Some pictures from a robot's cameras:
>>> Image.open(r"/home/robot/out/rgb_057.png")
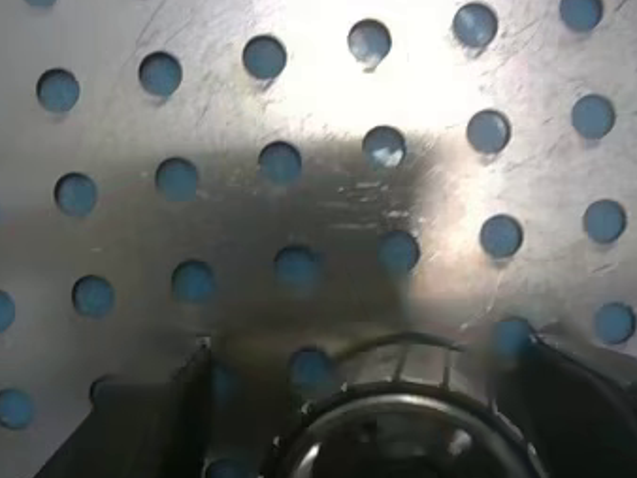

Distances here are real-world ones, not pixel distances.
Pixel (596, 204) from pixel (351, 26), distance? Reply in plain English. Roughly 1.7 inches in a straight line.
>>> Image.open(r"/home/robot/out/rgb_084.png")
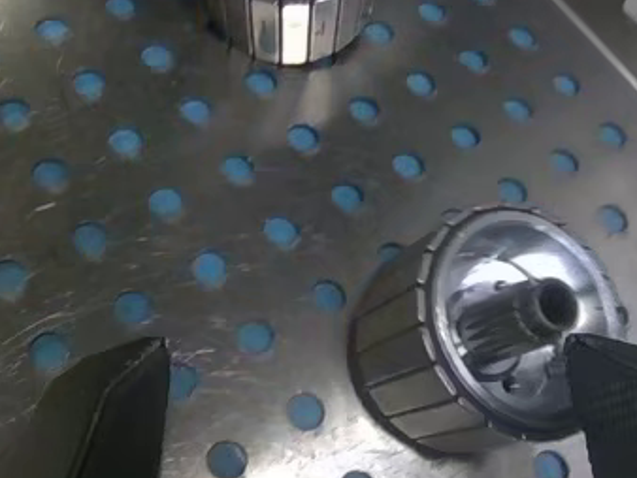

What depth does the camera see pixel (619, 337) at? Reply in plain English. Somewhere near 4.6 inches.
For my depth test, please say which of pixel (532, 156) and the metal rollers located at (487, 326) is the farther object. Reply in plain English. My answer is pixel (532, 156).
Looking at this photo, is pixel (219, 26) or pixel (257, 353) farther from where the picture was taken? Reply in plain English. Probably pixel (219, 26).
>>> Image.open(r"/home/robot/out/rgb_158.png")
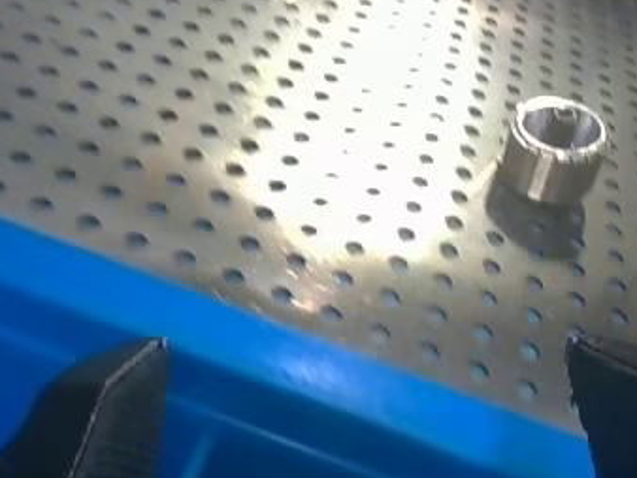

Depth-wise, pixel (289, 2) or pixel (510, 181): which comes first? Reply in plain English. Pixel (510, 181), it seems.
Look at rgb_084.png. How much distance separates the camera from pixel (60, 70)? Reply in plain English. Its depth is about 5.6 inches.
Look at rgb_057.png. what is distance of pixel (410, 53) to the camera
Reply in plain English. Maybe 4.3 inches.
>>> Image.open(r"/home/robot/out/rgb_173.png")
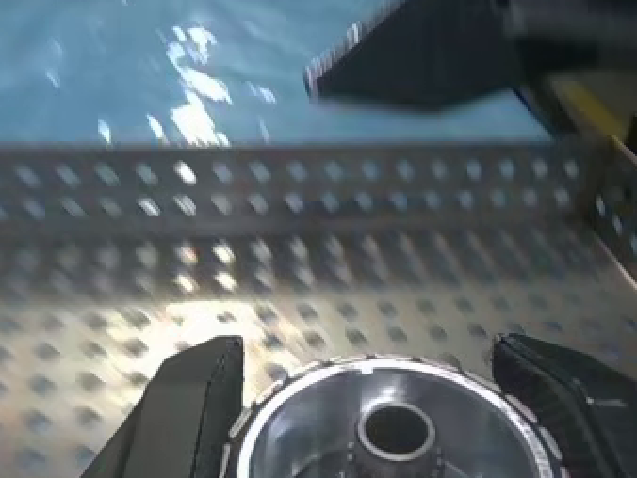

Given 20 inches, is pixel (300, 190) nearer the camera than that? Yes.
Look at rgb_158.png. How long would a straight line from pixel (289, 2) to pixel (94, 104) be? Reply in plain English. They're about 5.0 inches apart.
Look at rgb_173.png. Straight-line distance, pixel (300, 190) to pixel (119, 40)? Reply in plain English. Roughly 8.2 inches in a straight line.
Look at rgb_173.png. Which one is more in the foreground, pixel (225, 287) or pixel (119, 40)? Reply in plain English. Pixel (225, 287).
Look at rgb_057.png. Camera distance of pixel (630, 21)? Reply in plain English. Somewhere near 4.4 inches.
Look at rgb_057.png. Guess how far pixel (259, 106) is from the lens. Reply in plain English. Somewhere near 4.3 inches.
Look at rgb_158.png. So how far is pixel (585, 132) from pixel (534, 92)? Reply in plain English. About 2.6 inches.
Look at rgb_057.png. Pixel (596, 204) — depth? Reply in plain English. 4.3 inches or so.
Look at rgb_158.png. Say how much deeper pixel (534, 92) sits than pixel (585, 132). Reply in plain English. Pixel (534, 92) is 2.4 inches farther back.
